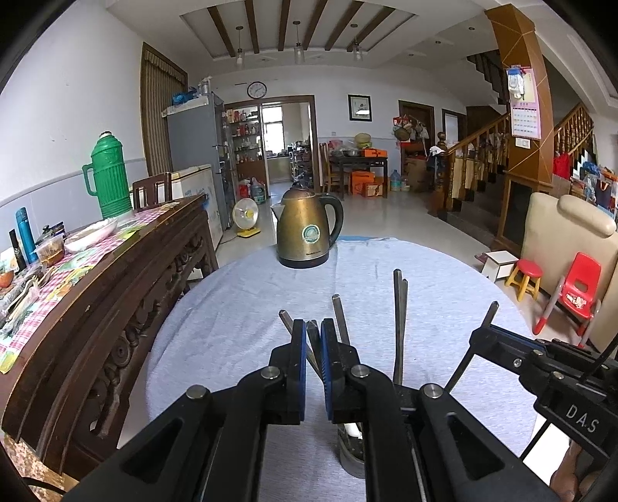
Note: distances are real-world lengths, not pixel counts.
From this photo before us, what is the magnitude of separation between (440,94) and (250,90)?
154.98 inches

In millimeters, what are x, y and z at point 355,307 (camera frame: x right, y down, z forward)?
(97, 88, 482)

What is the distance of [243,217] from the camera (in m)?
2.468

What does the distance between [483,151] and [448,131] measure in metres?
2.308

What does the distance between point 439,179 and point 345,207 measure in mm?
1446

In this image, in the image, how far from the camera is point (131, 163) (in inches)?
59.75

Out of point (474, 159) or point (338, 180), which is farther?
point (338, 180)

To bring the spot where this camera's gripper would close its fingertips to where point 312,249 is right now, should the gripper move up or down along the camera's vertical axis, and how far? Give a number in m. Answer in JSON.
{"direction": "up", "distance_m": 0.076}

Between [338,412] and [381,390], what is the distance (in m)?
0.015

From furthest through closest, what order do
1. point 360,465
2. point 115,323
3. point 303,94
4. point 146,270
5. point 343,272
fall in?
point 303,94 > point 343,272 > point 146,270 > point 115,323 > point 360,465

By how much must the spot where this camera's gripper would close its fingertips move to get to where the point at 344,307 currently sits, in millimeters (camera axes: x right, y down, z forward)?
(76, 54, 354)

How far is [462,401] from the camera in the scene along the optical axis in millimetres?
253

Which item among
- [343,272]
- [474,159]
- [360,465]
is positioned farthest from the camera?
[474,159]

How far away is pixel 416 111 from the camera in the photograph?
3.772 metres

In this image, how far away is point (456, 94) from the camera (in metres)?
3.404

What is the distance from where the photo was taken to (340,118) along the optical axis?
3.801 m

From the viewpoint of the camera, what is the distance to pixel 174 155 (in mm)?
2272

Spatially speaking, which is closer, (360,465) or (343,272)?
(360,465)

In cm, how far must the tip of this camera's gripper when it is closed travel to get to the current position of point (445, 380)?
30.7

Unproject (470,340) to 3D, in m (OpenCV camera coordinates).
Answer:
(0.099, 0.046, 0.115)

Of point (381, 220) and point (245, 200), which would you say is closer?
point (245, 200)

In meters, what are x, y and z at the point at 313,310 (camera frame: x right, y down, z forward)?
(0.011, 0.093, 0.486)

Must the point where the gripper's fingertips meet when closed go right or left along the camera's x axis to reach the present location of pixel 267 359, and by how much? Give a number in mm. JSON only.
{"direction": "left", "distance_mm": 70}

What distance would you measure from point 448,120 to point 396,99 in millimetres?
1400

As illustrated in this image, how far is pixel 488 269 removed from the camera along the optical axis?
1425 millimetres

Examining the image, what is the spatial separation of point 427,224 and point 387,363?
274.0cm

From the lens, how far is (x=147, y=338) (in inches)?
15.73
